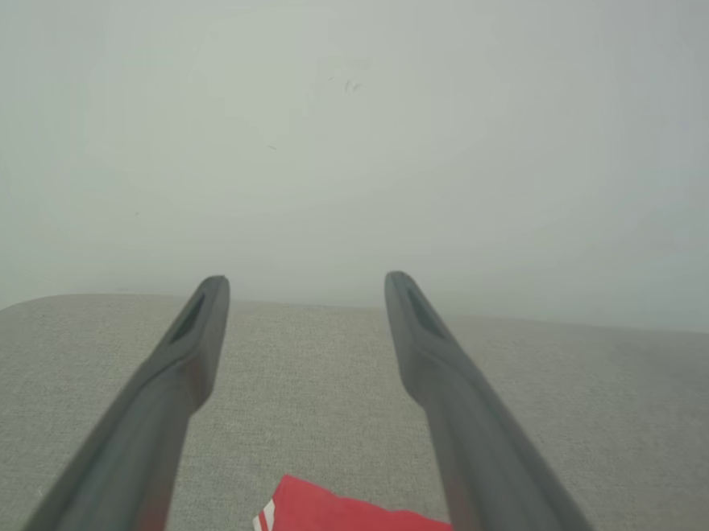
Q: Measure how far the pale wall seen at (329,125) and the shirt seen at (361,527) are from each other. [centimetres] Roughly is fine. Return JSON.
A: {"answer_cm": 48}
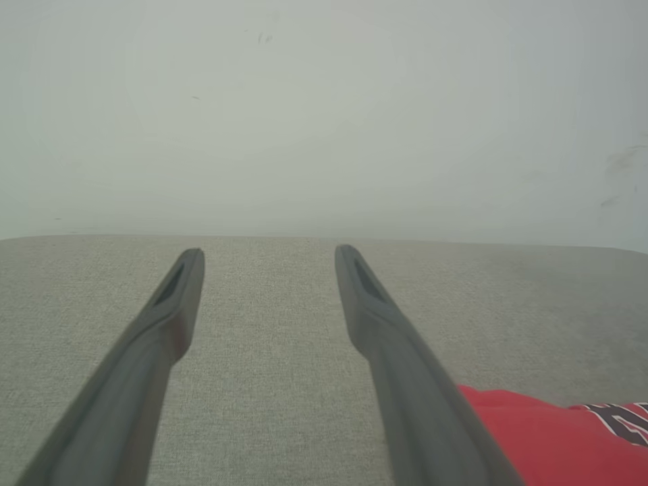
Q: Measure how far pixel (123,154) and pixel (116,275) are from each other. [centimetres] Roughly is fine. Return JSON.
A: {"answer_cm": 29}
